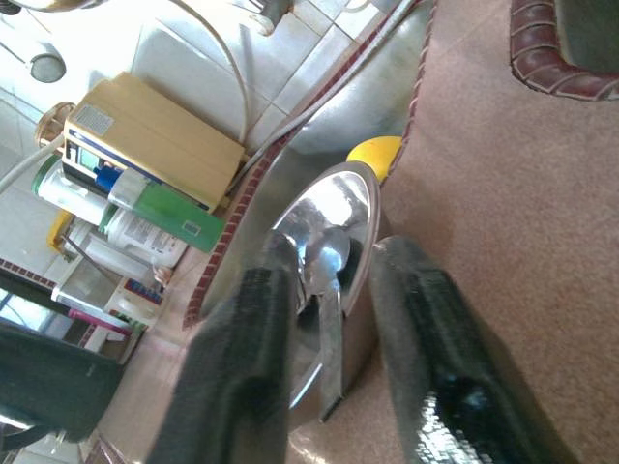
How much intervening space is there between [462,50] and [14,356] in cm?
76.7

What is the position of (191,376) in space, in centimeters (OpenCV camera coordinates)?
(-1.8, 2.3, 6.0)

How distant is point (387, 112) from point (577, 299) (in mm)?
441

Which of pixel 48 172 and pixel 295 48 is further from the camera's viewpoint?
pixel 48 172

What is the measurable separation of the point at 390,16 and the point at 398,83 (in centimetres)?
7.5

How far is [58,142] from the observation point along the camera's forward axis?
2.131 ft

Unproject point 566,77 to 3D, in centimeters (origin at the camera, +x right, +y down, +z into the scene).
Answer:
(8.9, -5.3, 13.6)

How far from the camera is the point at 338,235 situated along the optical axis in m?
0.201

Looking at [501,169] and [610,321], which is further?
[501,169]

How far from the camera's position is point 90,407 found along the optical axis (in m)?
0.662

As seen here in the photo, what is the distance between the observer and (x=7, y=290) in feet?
3.314

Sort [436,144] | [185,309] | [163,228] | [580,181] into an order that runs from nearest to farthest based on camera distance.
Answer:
[580,181] → [436,144] → [185,309] → [163,228]

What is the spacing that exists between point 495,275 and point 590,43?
135mm

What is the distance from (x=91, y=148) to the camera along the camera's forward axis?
24.07 inches

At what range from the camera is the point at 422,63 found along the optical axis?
0.855 feet

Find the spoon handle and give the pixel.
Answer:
(329, 338)

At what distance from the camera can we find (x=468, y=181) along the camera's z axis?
14.7 cm

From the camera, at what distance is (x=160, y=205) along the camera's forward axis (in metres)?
0.567
